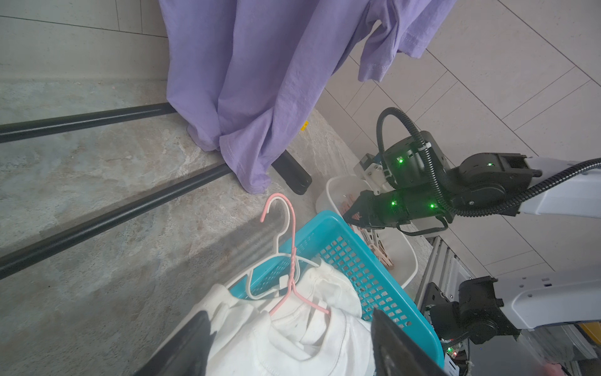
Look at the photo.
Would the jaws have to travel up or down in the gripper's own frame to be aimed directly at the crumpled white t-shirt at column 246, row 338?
down

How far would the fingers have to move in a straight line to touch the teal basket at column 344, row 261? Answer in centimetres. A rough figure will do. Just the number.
28

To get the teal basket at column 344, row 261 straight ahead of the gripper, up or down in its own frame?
down

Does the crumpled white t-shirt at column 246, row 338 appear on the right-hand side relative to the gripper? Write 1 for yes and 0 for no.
0

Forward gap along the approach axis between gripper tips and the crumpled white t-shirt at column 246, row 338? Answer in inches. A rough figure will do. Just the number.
2

